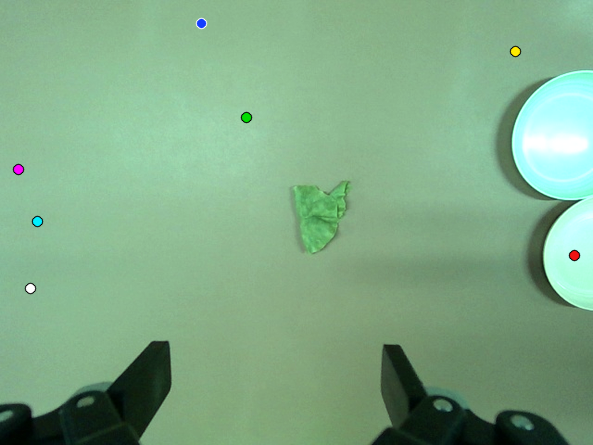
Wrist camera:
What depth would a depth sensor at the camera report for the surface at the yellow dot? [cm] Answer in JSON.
{"answer_cm": 56.9}

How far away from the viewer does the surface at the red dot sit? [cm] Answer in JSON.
{"answer_cm": 60.2}

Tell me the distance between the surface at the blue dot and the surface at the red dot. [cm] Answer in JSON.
{"answer_cm": 73.4}

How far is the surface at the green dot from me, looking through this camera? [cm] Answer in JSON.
{"answer_cm": 60.2}

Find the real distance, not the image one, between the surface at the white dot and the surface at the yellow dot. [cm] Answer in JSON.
{"answer_cm": 94.1}

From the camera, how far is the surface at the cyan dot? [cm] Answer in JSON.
{"answer_cm": 64.4}

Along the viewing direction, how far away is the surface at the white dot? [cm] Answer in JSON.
{"answer_cm": 66.4}

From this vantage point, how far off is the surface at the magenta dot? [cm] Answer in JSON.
{"answer_cm": 63.1}

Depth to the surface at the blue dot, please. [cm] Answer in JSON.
{"answer_cm": 58.4}

